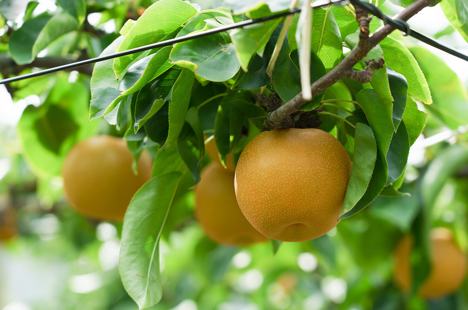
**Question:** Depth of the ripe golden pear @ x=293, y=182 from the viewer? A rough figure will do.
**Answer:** 39 centimetres

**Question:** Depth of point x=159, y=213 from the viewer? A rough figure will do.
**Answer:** 50 centimetres

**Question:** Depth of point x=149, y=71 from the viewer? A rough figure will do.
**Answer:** 40 centimetres

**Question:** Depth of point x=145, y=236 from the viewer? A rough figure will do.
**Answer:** 48 centimetres

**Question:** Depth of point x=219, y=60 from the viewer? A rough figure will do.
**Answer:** 39 centimetres

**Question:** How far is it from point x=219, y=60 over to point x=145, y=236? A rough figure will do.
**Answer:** 19 centimetres

